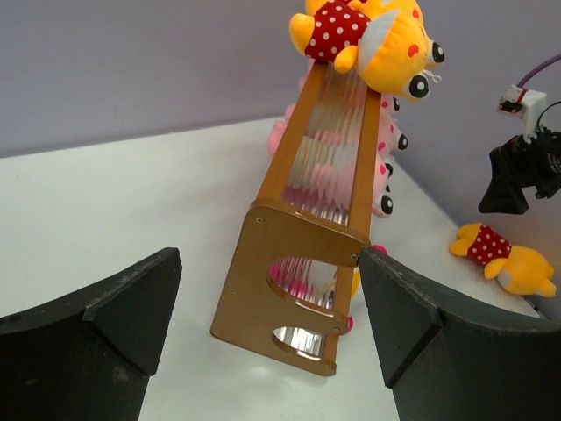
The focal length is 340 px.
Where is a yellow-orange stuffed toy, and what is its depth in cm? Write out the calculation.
Pixel: (521, 269)
Endpoints: (497, 280), (515, 245)
Size in pixels = sqrt((515 - 497)**2 + (280 - 245)**2) = 39 px
Actual size ~ 8.3 cm
Distance = focal length * actual size / size in pixels = 340 * 8.3 / 39 = 72.4 cm
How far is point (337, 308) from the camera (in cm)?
40.4
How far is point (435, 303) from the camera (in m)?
0.08
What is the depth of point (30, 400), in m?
0.07
